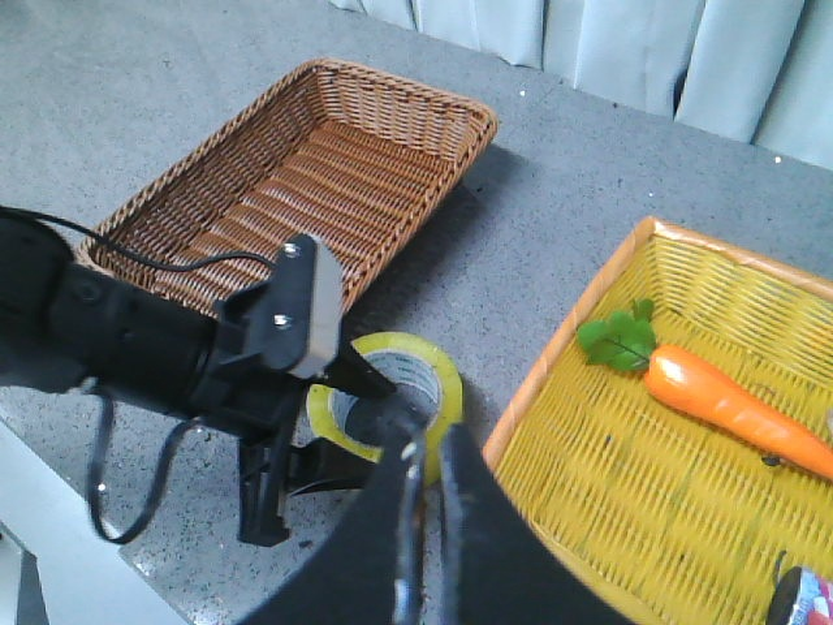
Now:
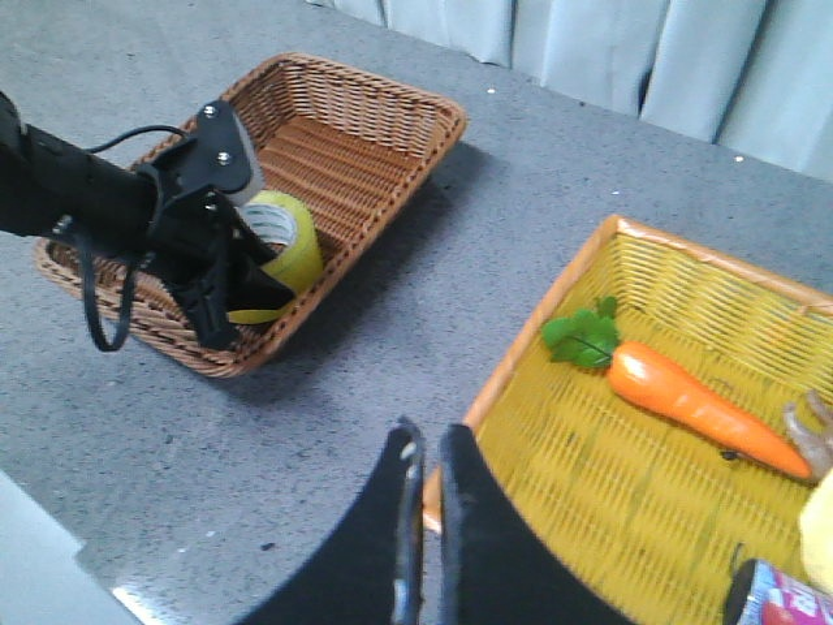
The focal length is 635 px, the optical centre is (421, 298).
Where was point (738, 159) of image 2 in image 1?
[777, 160]
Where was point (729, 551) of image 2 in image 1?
[772, 558]
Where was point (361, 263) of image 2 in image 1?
[393, 265]
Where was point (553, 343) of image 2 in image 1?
[589, 345]
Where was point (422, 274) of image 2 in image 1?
[454, 275]
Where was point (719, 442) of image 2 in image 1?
[760, 447]
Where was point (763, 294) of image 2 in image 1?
[805, 298]
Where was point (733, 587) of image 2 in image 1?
[776, 595]
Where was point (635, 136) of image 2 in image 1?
[670, 137]
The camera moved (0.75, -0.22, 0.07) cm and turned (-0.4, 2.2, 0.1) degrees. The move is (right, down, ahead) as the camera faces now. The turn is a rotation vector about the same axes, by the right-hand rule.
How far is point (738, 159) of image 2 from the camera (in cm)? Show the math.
Match in image 1: (777, 160)
Lens distortion: small
With the camera's turn undone = (777, 160) rotated by (0.4, -2.2, -0.1) degrees = (746, 158)
Parallax in x = 746 − 738 = 8 px, too small to triangulate
Depth ≈ 62.7 cm
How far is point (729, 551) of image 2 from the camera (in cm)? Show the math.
Match in image 1: (772, 558)
Lens distortion: small
With the camera's turn undone = (772, 558) rotated by (0.4, -2.2, -0.1) degrees = (740, 547)
Parallax in x = 740 − 729 = 11 px
Pixels from centre = 740 − 421 = 319 px
Depth = (focal length × move right − pixels from centre × move ahead) / parallax = (635 × 0.75 − 319 × 0.07) / 11 = (476.25 − 22.33) / 11 = 453.92 / 11 = 41.3 cm
